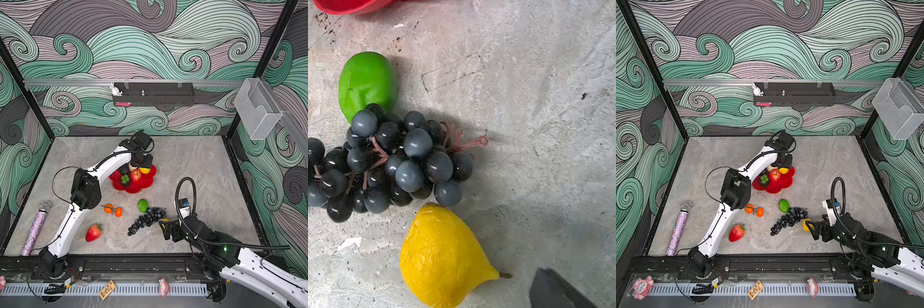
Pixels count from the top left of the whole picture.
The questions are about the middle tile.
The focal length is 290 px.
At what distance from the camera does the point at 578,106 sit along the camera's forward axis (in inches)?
9.42

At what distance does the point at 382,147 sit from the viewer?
0.204 meters

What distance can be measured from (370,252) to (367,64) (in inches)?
5.54

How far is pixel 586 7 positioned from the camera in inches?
10.36

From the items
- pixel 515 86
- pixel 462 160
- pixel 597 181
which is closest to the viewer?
pixel 462 160

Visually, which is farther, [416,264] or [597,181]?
[597,181]

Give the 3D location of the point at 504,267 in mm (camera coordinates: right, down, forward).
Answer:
(25, 69, 213)

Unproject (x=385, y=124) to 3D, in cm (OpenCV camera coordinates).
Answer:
(-5.5, -2.0, 20.2)

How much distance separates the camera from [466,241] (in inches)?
6.97

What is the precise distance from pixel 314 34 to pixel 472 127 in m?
0.219

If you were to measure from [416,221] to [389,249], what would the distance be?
56mm

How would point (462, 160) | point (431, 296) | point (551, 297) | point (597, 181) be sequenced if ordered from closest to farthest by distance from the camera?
1. point (551, 297)
2. point (431, 296)
3. point (462, 160)
4. point (597, 181)

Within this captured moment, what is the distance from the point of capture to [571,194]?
0.222 m

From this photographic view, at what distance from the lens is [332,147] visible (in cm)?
25.5

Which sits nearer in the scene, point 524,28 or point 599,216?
point 599,216

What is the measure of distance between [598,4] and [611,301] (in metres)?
0.206

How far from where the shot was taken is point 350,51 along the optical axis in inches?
11.27

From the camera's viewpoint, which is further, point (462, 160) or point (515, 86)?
point (515, 86)

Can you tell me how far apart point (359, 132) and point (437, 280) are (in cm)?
9.7

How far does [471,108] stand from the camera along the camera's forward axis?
0.249m

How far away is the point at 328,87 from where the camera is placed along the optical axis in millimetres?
277

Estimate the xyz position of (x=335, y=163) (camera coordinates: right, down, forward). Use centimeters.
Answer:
(-9.3, 0.7, 20.2)
